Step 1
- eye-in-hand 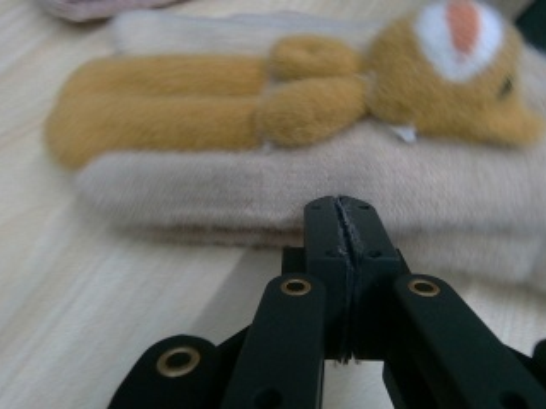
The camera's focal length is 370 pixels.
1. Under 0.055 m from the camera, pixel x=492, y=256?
No
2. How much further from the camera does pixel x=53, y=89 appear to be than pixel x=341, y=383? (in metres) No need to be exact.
0.04 m
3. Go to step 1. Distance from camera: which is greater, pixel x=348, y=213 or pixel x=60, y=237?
Pixel x=60, y=237
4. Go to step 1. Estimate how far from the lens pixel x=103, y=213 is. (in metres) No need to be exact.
0.13 m
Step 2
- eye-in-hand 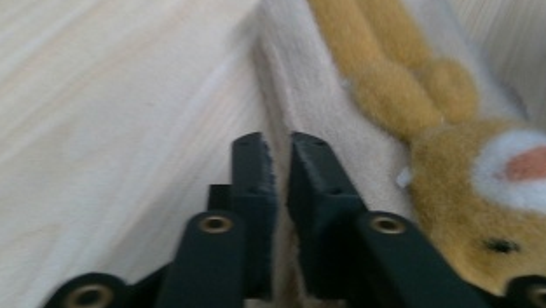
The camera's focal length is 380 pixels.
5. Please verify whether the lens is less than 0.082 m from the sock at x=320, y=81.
No
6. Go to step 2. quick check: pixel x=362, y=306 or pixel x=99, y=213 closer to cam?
Pixel x=362, y=306
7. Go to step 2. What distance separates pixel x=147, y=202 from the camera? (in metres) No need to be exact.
0.12 m
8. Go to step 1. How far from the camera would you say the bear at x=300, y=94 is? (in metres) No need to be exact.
0.11 m
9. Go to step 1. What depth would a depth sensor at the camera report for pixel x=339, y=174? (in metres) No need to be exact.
0.10 m
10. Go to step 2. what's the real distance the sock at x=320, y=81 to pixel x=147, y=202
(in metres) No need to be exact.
0.07 m
